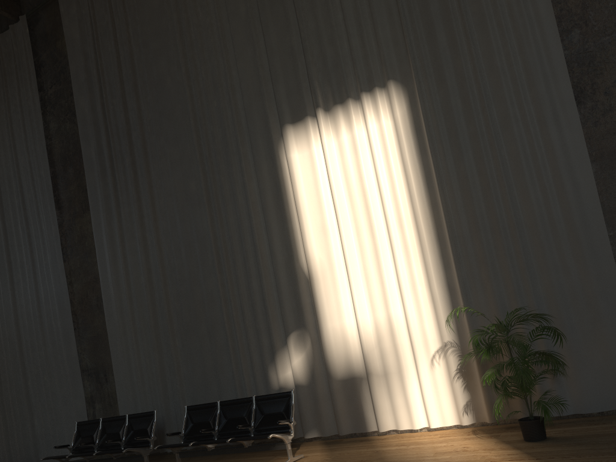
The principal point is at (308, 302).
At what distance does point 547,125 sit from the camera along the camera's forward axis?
230 inches

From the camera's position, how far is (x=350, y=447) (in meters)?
6.59

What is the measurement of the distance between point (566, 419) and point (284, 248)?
416cm

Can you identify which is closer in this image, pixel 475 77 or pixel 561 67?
pixel 561 67

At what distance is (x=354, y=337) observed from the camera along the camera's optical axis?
703 cm

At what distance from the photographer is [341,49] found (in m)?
7.04

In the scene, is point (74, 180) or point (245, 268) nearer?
point (245, 268)

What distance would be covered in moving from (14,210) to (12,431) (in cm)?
443

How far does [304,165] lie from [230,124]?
1.49 meters

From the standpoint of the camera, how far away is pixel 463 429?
6.40 metres

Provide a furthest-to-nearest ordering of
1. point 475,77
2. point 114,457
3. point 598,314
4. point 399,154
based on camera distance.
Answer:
point 114,457, point 399,154, point 475,77, point 598,314

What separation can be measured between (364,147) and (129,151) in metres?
4.28

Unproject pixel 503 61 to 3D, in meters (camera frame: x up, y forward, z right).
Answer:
(2.78, 6.08, 2.24)

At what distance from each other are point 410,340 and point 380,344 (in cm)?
41

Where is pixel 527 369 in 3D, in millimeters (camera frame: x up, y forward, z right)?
(-634, 4987, 2074)

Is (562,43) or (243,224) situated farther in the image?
(243,224)

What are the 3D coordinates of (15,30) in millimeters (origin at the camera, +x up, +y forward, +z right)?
(5362, 10441, -5768)

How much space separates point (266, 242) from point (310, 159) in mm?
1340

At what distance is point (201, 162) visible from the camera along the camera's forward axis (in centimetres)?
819

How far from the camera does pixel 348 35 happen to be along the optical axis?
6.98 meters

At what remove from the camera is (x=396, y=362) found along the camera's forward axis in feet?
22.1

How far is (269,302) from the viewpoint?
25.0 ft

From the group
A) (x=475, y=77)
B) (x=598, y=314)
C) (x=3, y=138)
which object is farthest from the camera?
(x=3, y=138)
